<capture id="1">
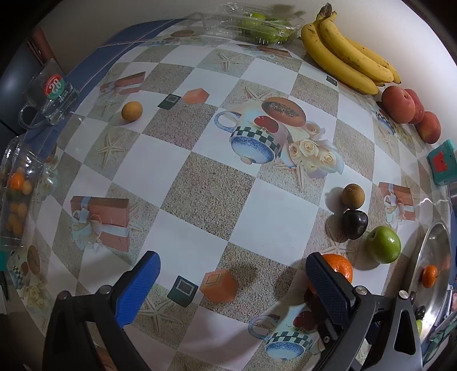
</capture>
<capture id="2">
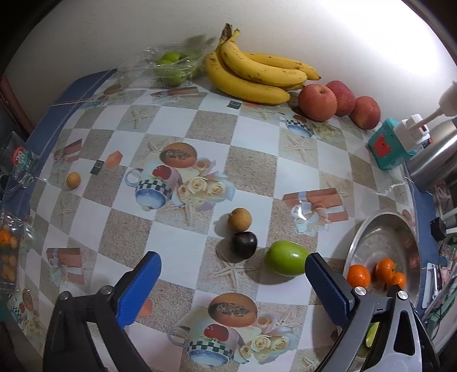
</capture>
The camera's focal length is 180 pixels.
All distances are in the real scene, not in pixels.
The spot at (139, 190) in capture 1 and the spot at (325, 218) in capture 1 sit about 18.1cm from each other.
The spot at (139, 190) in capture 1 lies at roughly 15.3cm from the camera.
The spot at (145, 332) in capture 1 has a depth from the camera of 12.1cm.
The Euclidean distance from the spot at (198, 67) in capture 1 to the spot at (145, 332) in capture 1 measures 32.6cm.
